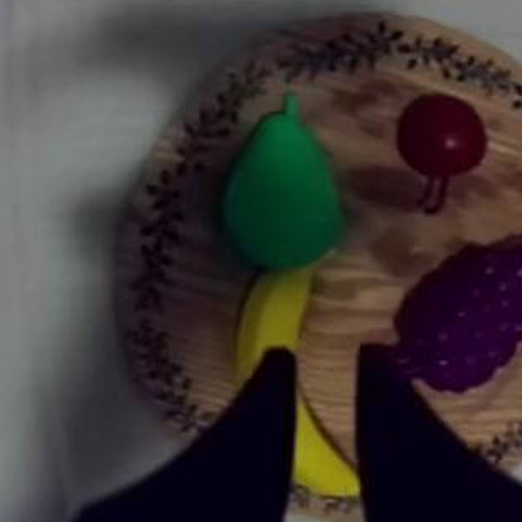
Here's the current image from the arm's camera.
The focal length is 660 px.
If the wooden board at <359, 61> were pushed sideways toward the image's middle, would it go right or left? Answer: Left.
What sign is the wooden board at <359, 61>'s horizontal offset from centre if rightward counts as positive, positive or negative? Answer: Positive.
